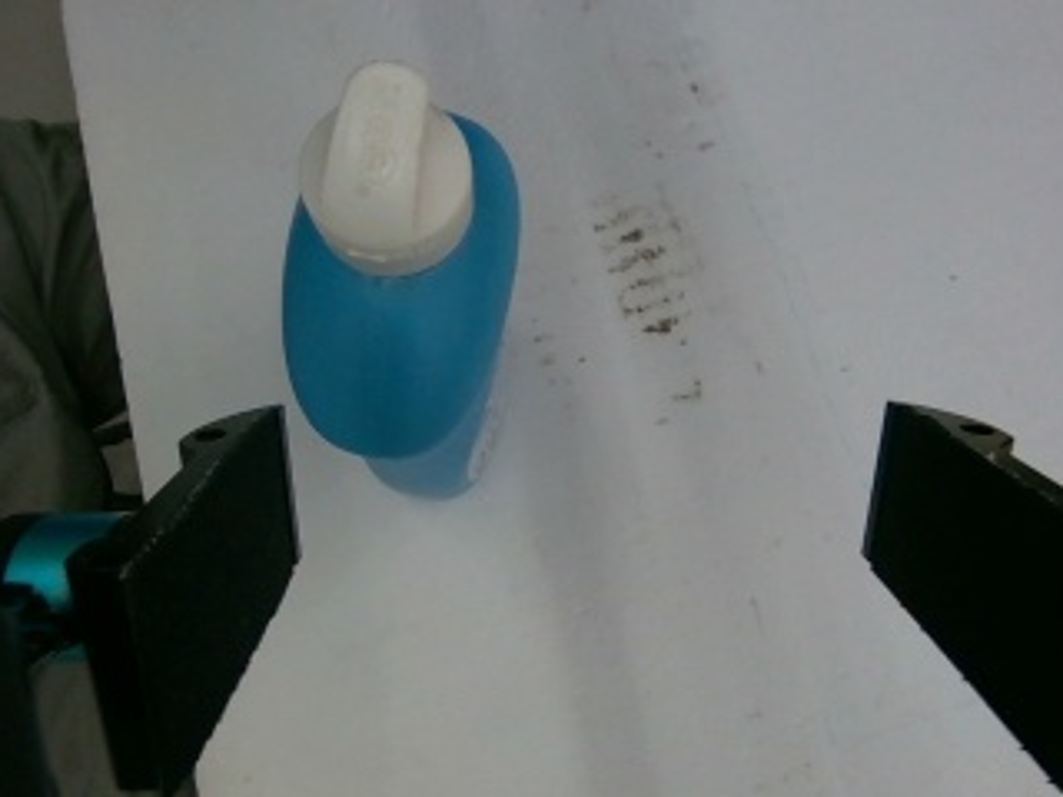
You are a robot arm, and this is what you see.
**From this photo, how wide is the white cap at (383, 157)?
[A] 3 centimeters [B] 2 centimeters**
A

